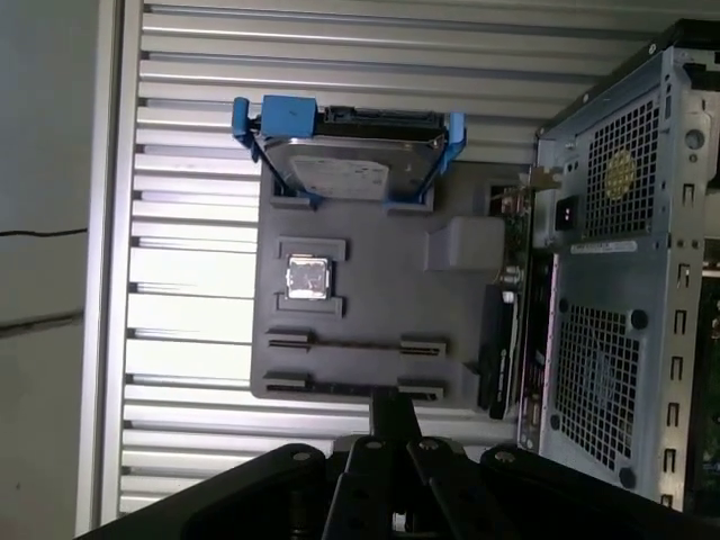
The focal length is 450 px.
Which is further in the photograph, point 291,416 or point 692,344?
point 291,416

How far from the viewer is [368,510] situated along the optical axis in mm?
82

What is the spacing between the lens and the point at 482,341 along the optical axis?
34.0cm

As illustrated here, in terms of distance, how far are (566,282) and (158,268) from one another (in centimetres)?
32.2

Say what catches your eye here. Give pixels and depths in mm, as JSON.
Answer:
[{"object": "ram", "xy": [496, 349], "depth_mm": 302}, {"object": "small square silver chip", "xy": [306, 278], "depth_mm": 358}, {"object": "silver hard drive", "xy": [353, 169], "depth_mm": 269}]

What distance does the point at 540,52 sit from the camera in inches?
14.86

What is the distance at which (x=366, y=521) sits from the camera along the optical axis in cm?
7.8

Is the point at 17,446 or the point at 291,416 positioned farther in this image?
the point at 17,446

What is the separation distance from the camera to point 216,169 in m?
0.38

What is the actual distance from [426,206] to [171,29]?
10.48 inches

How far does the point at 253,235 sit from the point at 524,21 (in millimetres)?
295

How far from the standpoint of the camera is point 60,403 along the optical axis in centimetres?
123.0

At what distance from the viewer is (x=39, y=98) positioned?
47.32 inches

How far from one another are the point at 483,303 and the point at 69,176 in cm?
127.0

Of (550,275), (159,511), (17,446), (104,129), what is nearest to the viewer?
(159,511)

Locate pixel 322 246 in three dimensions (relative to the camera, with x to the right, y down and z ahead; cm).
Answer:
(-3.1, -2.3, 36.0)

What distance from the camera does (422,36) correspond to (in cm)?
37.7

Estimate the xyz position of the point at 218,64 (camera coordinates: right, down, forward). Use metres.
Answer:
(-0.121, -0.179, 0.375)
